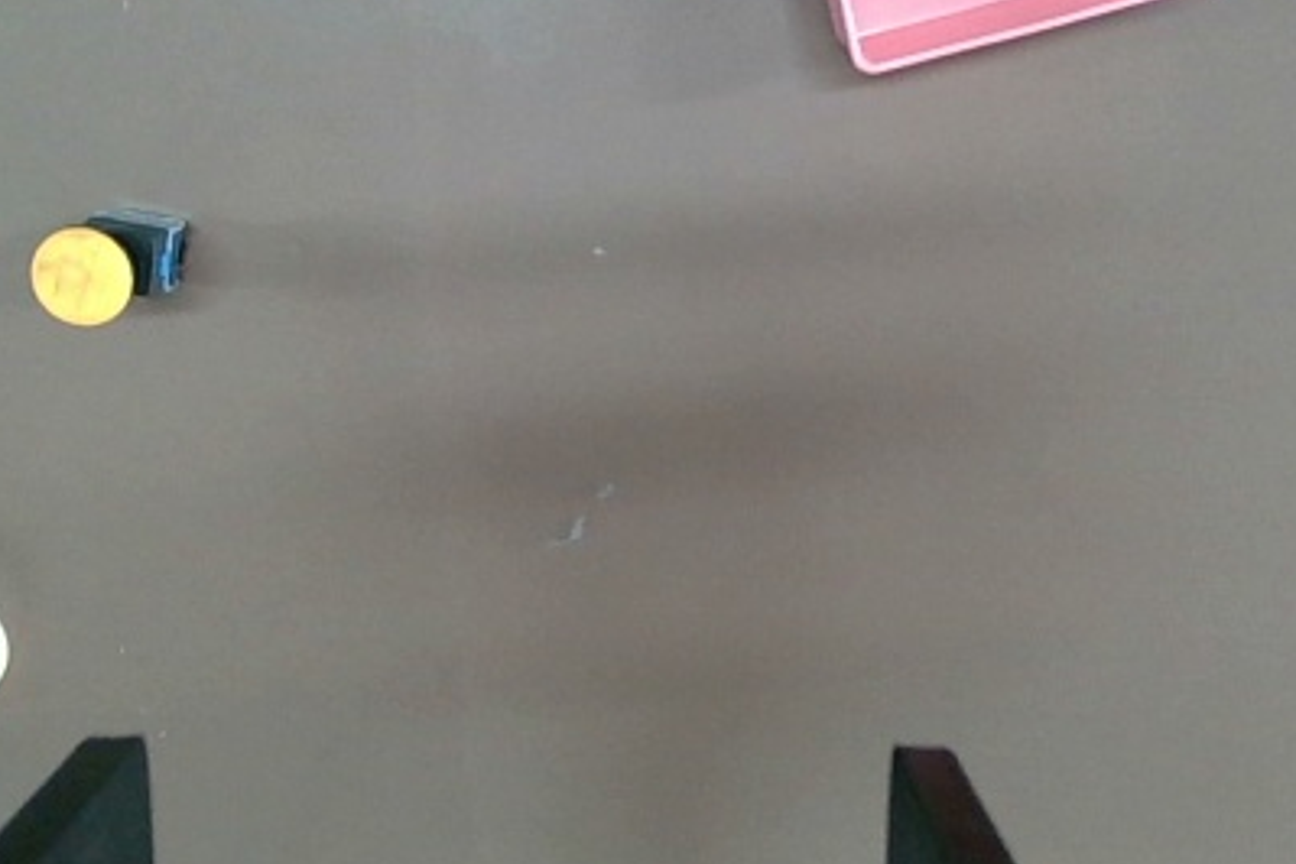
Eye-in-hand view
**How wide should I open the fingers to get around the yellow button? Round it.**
I'd estimate 4 cm.

